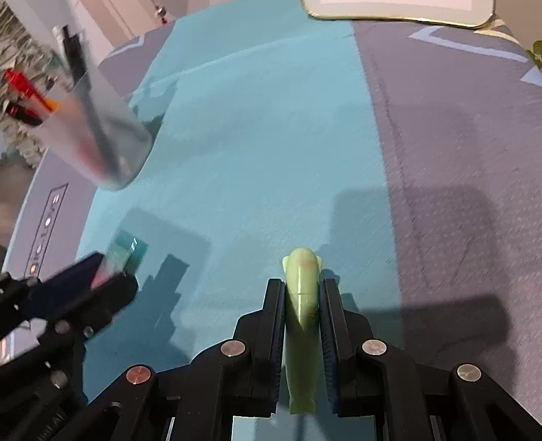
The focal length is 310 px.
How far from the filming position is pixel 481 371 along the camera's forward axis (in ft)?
0.196

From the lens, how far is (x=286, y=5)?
30.8 centimetres

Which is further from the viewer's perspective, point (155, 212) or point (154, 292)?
point (155, 212)

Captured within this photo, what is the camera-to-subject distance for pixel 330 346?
8.2cm

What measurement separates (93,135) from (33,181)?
0.773ft

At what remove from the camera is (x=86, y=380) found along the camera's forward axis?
0.176 meters

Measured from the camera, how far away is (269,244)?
17.7cm

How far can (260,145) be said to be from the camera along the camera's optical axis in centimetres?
21.4

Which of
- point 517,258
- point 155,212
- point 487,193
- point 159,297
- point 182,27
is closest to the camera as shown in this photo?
point 517,258

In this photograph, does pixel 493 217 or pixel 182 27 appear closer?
pixel 493 217

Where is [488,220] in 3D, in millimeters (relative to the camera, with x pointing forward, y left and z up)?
(136, -115, -1)

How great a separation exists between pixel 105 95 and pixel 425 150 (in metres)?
0.233

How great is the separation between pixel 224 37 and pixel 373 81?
0.202 meters

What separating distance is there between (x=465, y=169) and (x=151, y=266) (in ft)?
0.685

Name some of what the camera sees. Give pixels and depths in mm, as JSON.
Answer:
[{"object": "pale green highlighter", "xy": [301, 297], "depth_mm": 114}, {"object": "eraser", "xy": [127, 249], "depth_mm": 156}]

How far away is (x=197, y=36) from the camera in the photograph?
1.122 ft

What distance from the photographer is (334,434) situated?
0.390ft

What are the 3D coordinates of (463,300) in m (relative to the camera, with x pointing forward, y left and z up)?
(0.125, -0.091, -0.040)
